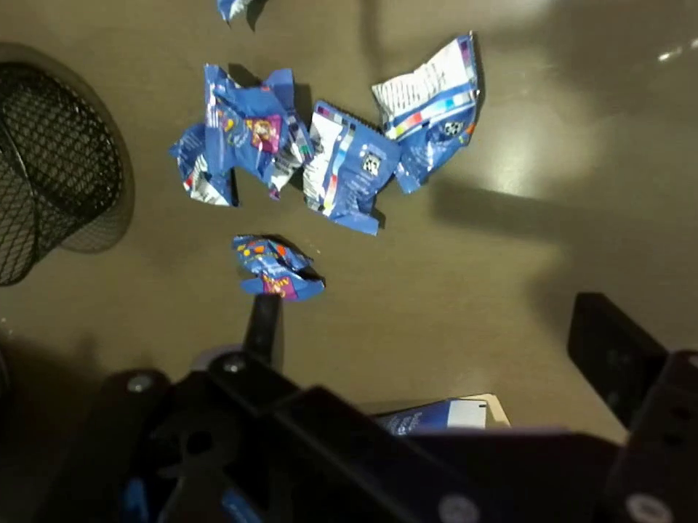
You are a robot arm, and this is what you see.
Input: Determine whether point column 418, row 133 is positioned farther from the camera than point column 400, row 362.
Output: No
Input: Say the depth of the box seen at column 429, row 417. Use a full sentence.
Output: Seen from the camera, the box seen at column 429, row 417 lies at a depth of 40.8 cm.
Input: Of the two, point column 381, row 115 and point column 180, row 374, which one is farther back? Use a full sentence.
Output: Of point column 381, row 115 and point column 180, row 374, the one farther from the camera is point column 180, row 374.
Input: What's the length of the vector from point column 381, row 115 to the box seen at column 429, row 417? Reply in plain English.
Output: Straight-line distance, point column 381, row 115 to the box seen at column 429, row 417: 22.6 cm.
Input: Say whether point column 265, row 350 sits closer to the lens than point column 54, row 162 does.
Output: Yes
